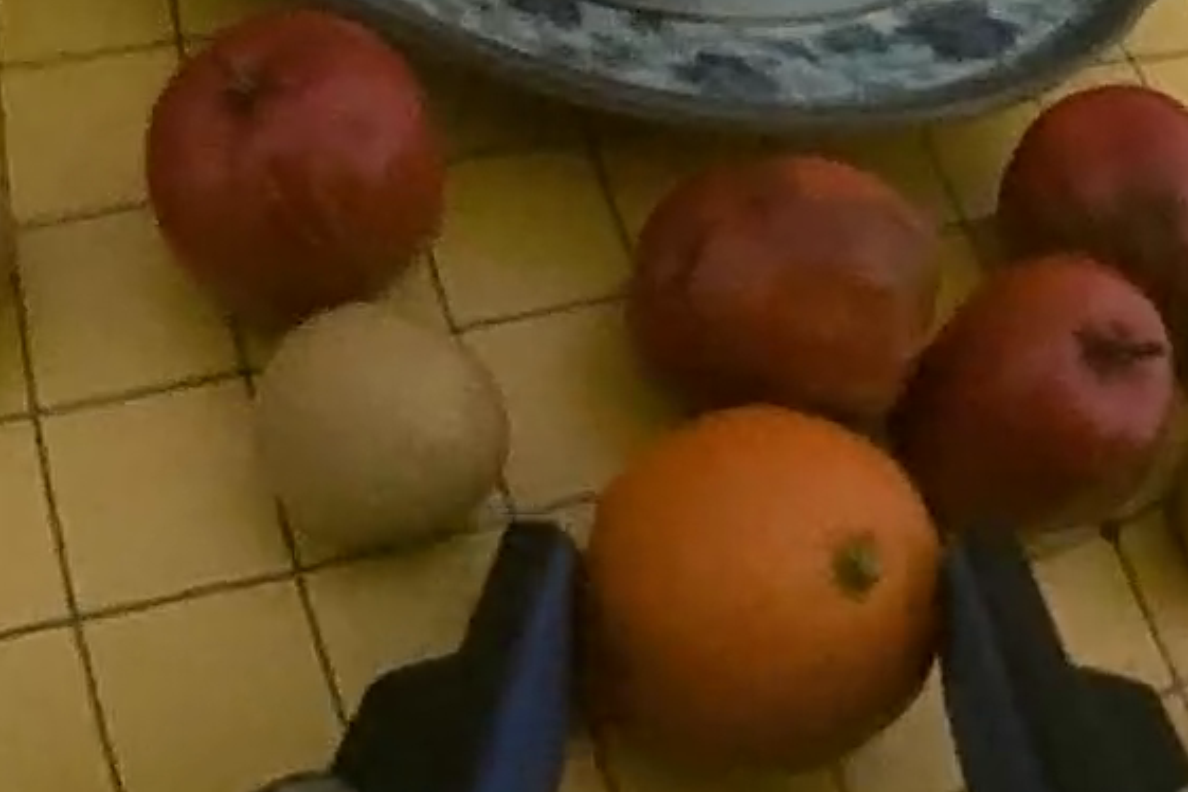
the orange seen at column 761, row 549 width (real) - 1.2 inches.
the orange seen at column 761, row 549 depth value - 4.3 inches.
